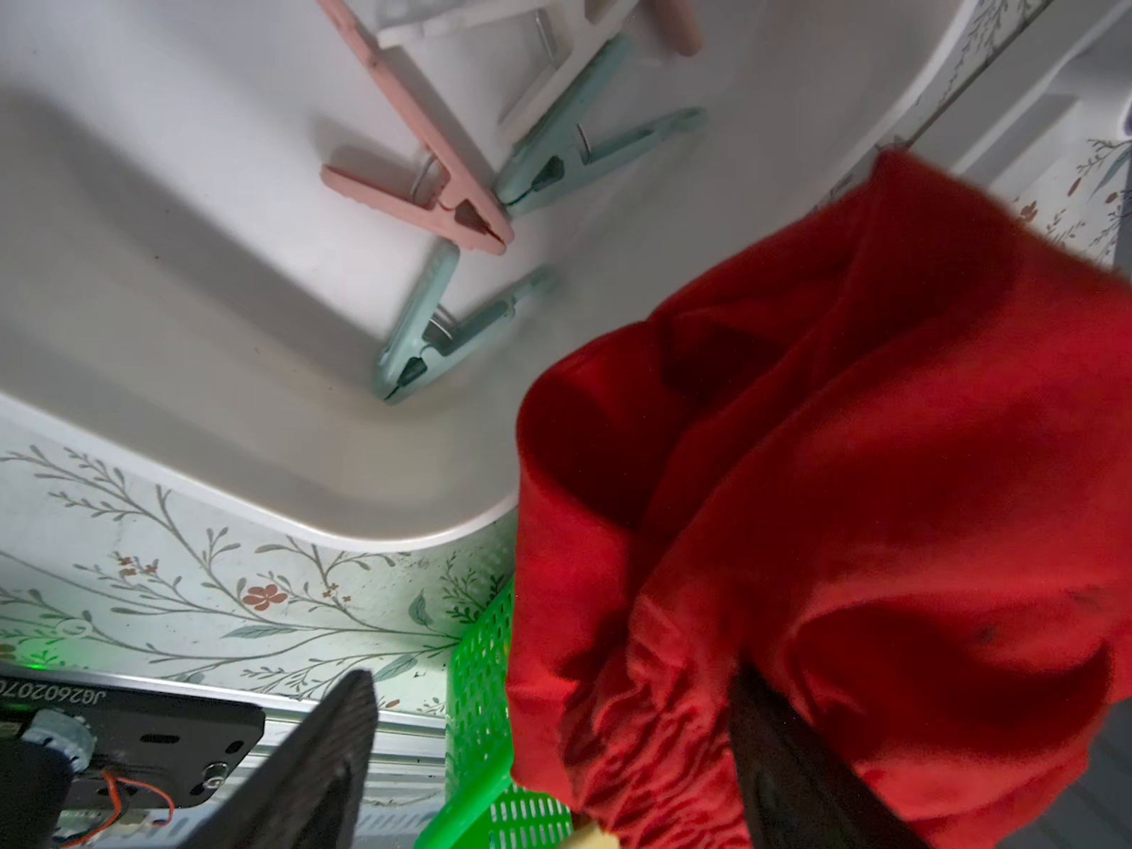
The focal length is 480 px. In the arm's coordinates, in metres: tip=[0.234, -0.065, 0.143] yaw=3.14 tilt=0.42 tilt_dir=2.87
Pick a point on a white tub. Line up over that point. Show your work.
White tub: pixel (133, 281)
Where the gripper would land: (433, 405)
Error right in the image ~ -0.075 m
Error up in the image ~ 0.054 m
Image right, in the arm's axes = (cos(yaw), sin(yaw)) = (cos(3.14), sin(3.14)) = (-1.000, 0.002)
Image up, in the arm's axes = (-sin(yaw), cos(yaw)) = (-0.002, -1.000)
Move = error right * image right + error up * image up = -0.075 * (-1.000, 0.002) + 0.054 * (-0.002, -1.000) = (0.075, -0.054) m
Goal = tip + move = (0.234, -0.065) + (0.075, -0.054) = (0.309, -0.119) m
Distance to move = sqrt(0.075**2 + (-0.054)**2) = 0.092 m
Lined up to begin with (within 0.02 m)? 0.092 >= 0.02, so no
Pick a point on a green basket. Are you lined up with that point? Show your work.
Green basket: pixel (487, 797)
Where the gripper would land: (433, 405)
Error right in the image ~ -0.012 m (measured parallel to the ground, though from here the point appears right of the landing spot)
Error up in the image ~ -0.115 m
Image right, in the arm's axes = (cos(yaw), sin(yaw)) = (cos(3.14), sin(3.14)) = (-1.000, 0.002)
Image up, in the arm's axes = (-sin(yaw), cos(yaw)) = (-0.002, -1.000)
Move = error right * image right + error up * image up = -0.012 * (-1.000, 0.002) + (-0.115) * (-0.002, -1.000) = (0.012, 0.115) m
Goal = tip + move = (0.234, -0.065) + (0.012, 0.115) = (0.246, 0.050) m
Distance to move = sqrt(0.012**2 + 0.115**2) = 0.116 m
Lined up (within 0.02 m)? 0.116 >= 0.02, so no
